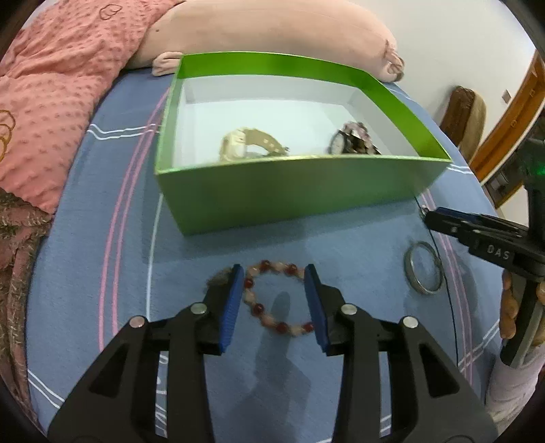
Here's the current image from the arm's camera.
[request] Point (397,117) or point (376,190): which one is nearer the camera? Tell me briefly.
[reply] Should be point (376,190).
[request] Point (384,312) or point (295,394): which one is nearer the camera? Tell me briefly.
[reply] Should be point (295,394).
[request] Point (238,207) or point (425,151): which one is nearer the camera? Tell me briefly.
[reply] Should be point (238,207).
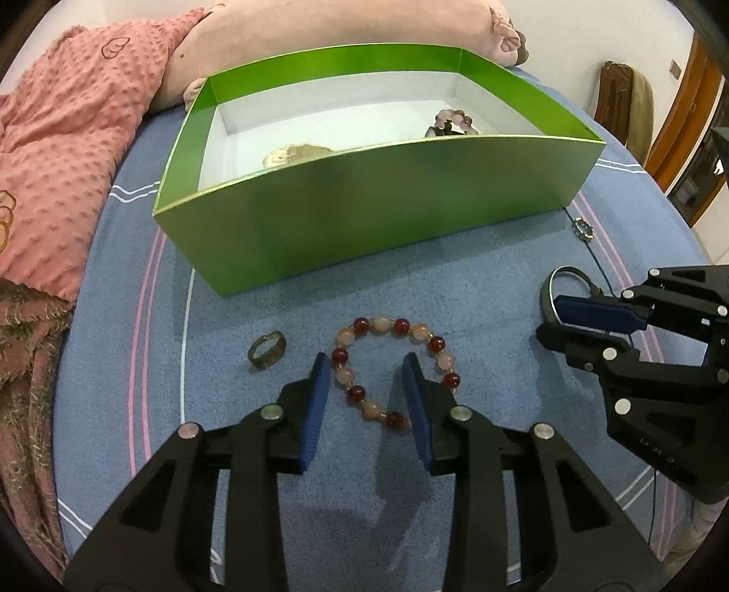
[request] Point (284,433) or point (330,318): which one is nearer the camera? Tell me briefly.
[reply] Should be point (284,433).
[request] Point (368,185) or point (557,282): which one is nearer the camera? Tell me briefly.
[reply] Should be point (368,185).
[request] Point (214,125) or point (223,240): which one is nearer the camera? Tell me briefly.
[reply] Should be point (223,240).
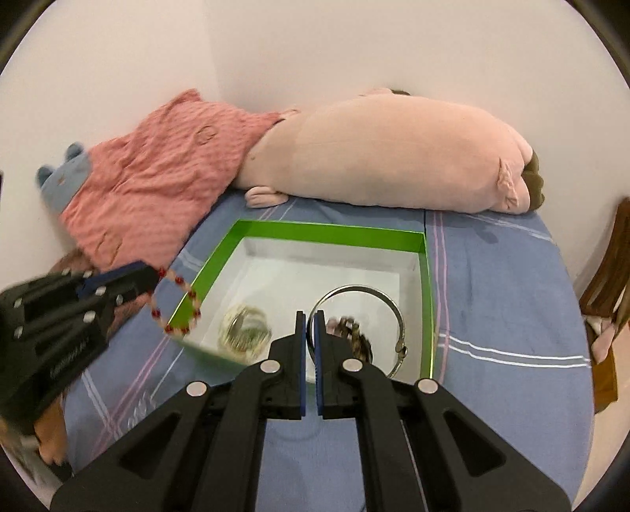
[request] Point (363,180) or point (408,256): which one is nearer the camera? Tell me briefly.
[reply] Should be point (408,256).
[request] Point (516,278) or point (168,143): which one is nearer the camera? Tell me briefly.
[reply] Should be point (516,278).
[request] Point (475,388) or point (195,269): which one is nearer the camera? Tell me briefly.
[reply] Should be point (475,388).
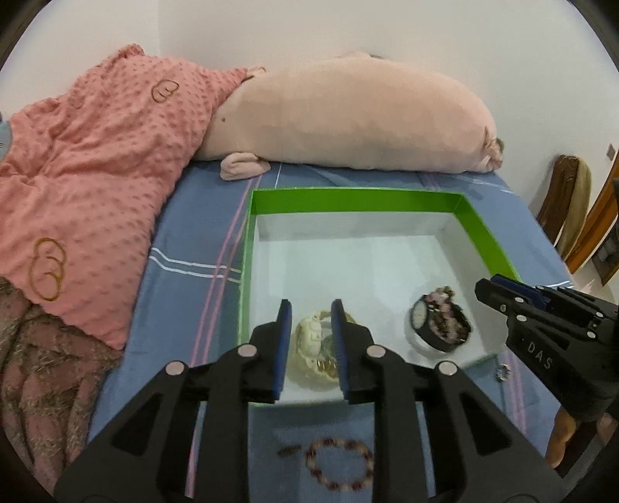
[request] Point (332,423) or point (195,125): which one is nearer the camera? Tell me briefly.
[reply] Should be point (332,423).
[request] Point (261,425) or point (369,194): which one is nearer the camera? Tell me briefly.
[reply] Should be point (261,425).
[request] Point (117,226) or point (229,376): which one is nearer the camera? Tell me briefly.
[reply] Should be point (229,376).
